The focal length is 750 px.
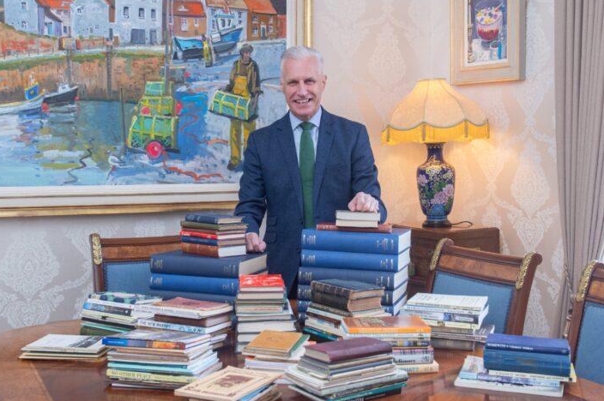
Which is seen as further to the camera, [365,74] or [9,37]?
[365,74]

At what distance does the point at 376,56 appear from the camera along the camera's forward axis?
438 cm

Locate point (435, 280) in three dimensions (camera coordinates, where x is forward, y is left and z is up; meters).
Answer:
(2.66, -0.47, -0.28)

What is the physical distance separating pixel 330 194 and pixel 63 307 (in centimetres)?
143

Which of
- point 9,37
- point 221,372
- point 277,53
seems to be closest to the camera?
point 221,372

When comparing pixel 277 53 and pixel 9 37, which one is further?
pixel 277 53

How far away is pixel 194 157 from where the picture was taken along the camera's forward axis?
150 inches

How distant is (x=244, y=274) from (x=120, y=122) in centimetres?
168

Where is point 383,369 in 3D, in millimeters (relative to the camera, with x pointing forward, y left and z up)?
(1652, -178, -373)

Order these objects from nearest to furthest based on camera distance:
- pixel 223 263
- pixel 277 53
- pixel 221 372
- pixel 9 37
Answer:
pixel 221 372, pixel 223 263, pixel 9 37, pixel 277 53

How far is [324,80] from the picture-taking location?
3149 mm

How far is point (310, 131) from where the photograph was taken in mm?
3227

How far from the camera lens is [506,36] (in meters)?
3.91

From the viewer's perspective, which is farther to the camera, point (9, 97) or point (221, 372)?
point (9, 97)

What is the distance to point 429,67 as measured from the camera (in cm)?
449

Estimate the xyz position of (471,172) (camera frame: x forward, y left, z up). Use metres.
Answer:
(4.22, -0.95, 0.16)

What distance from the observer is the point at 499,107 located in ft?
13.2

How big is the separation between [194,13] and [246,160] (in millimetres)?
958

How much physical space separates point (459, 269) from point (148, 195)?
171 cm

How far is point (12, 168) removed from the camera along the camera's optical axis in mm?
3359

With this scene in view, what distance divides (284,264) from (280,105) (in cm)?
114

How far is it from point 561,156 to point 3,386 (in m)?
2.69

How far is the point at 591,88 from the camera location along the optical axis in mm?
3389
